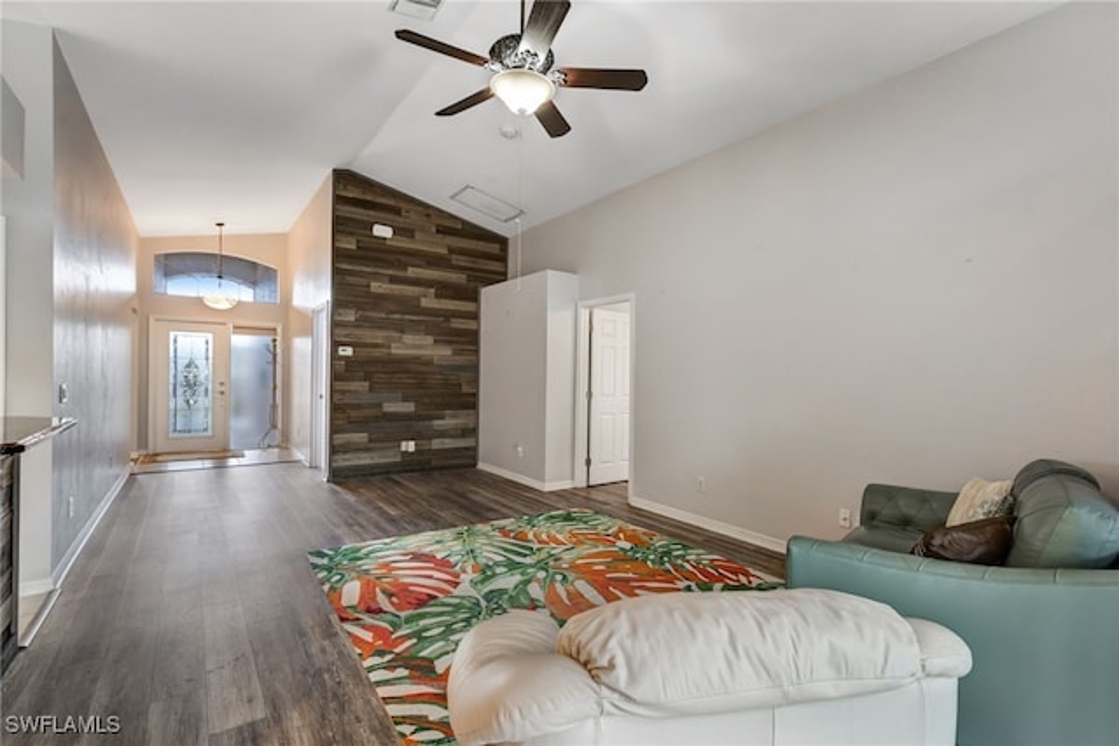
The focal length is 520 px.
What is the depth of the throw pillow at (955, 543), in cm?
182.8
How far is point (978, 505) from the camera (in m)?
2.359
